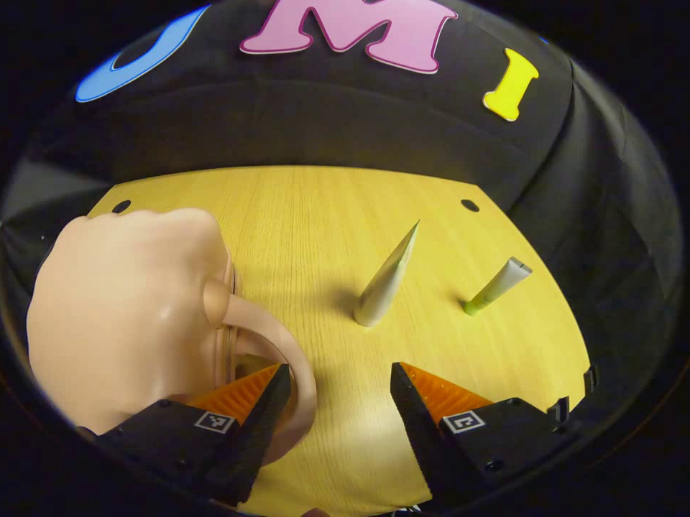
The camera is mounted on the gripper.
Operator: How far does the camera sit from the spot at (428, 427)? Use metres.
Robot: 0.066
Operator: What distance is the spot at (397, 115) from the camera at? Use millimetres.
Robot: 400
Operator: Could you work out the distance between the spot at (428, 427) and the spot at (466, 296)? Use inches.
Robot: 11.9
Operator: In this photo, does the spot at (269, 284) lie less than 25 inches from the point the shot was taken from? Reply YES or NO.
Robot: YES
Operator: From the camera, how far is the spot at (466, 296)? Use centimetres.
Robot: 32.3
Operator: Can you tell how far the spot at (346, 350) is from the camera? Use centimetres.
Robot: 24.1
